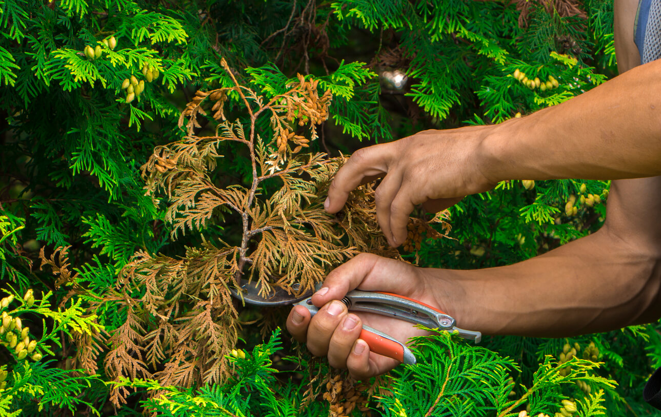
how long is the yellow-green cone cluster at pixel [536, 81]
Approx. 1.8 inches
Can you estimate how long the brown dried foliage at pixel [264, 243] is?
Approx. 11.5 inches
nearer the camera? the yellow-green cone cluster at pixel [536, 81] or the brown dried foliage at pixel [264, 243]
The brown dried foliage
